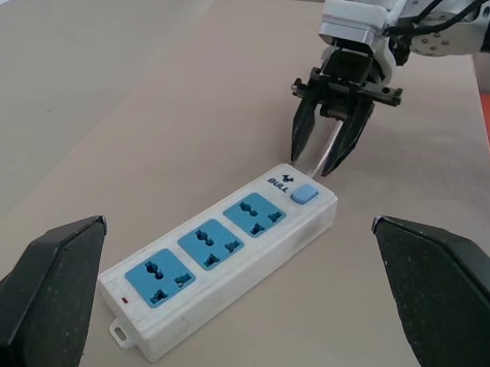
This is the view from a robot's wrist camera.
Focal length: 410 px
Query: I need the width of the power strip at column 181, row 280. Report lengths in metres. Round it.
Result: 0.06 m
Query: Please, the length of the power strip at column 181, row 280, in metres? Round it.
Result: 0.19 m
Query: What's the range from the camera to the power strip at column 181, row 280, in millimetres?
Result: 268 mm
